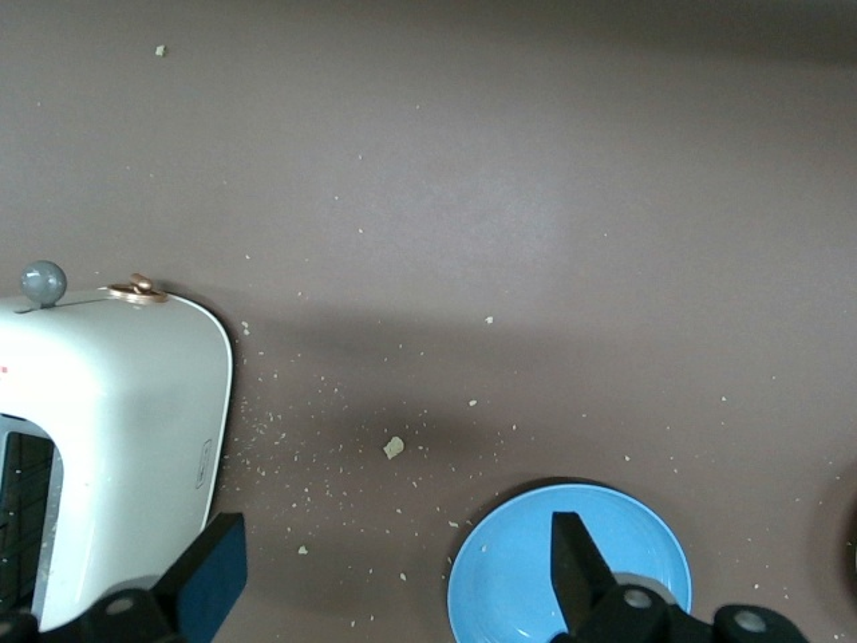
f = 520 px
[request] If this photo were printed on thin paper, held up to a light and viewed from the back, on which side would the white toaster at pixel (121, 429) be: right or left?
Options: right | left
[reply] right
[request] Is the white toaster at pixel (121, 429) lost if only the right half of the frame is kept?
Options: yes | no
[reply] yes
